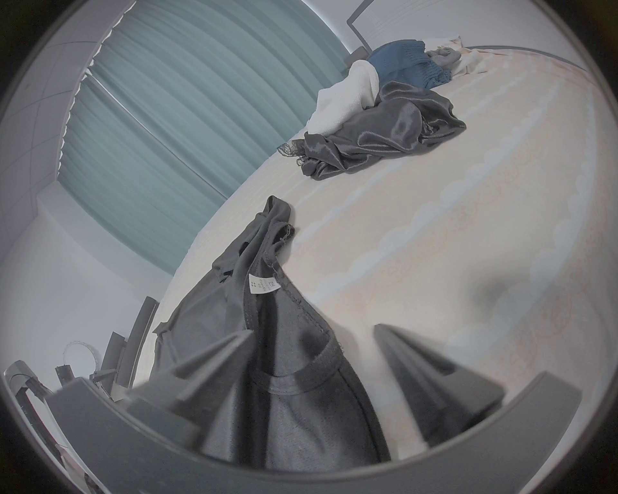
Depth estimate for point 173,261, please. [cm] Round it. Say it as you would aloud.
one hundred ninety-three centimetres
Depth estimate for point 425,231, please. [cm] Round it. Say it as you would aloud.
nine centimetres
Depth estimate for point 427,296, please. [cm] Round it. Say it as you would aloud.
seven centimetres
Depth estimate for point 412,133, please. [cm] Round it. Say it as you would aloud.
thirteen centimetres
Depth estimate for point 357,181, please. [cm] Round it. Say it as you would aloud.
eighteen centimetres
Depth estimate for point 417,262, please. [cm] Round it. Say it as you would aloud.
nine centimetres
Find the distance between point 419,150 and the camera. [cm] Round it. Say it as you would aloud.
thirteen centimetres
